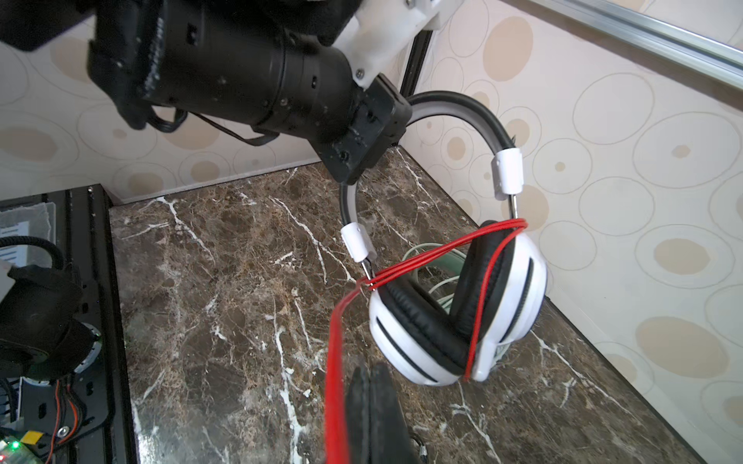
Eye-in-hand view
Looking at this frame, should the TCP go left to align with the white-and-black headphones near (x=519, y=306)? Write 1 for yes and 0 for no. 0
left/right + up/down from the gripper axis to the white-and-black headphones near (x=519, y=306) 4.1 inches right and 1.5 inches down
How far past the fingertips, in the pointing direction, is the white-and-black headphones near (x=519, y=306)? 3.0 inches
